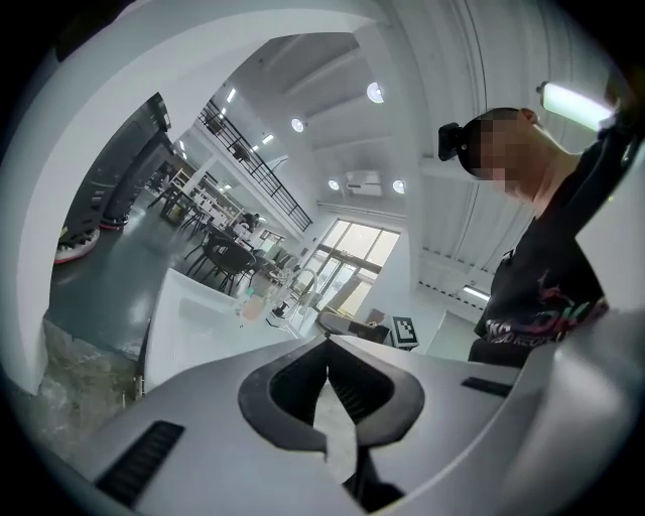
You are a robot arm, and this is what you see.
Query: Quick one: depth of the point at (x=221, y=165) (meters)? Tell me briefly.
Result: Approximately 4.29 meters.
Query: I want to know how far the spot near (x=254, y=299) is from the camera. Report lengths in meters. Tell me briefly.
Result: The spot near (x=254, y=299) sits about 0.64 meters away.
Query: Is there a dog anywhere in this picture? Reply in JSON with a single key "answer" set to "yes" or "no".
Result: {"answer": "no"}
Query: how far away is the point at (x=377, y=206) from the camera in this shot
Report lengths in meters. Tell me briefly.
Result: Roughly 5.56 meters from the viewpoint.
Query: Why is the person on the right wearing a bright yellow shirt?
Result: The person's shirt is actually black with a colored design on it, not bright yellow.
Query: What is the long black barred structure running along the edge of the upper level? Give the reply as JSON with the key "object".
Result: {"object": "railing"}
